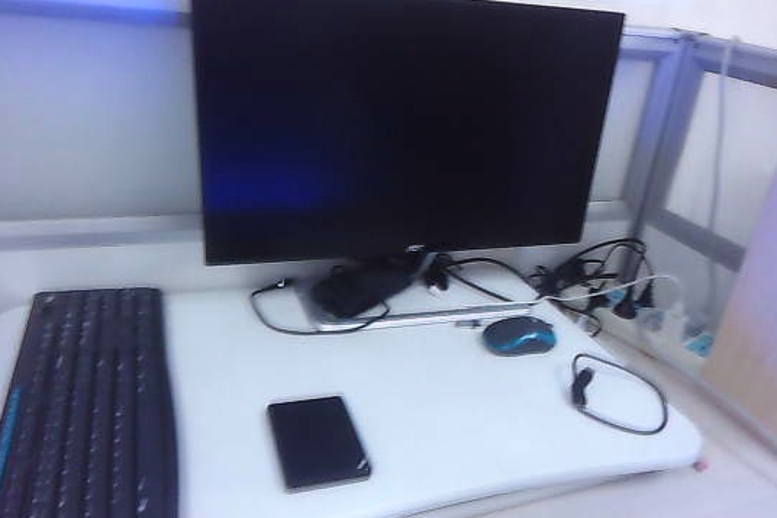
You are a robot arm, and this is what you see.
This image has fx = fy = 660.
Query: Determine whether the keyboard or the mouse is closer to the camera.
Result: keyboard
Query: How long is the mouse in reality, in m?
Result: 0.093
